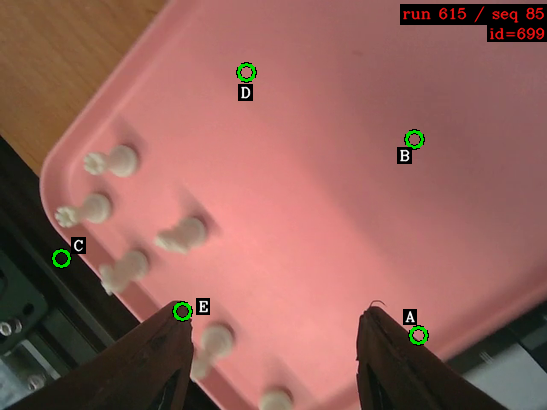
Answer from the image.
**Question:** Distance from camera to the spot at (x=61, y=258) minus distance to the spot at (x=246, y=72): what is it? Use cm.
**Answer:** 5.7

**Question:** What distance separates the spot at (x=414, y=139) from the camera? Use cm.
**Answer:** 16.2

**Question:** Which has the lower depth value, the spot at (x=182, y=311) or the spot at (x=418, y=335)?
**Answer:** spot at (x=182, y=311)

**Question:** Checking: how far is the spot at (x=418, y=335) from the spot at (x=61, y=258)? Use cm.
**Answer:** 23.0

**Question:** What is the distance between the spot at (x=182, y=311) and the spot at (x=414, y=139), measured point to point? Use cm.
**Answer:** 13.3

